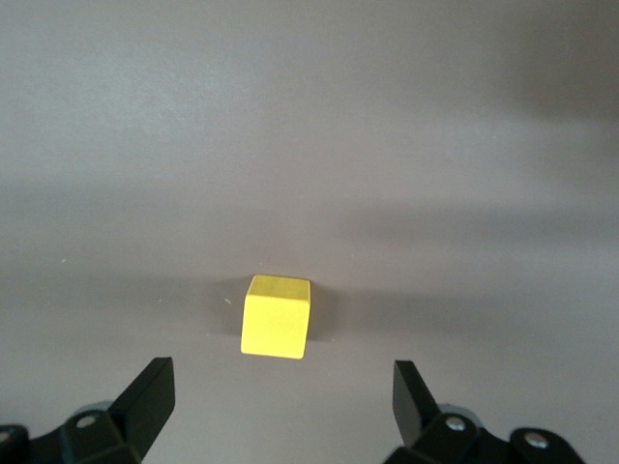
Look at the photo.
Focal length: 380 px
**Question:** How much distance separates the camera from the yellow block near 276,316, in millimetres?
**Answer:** 285 mm.

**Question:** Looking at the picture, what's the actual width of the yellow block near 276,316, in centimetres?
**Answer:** 4.9 cm.

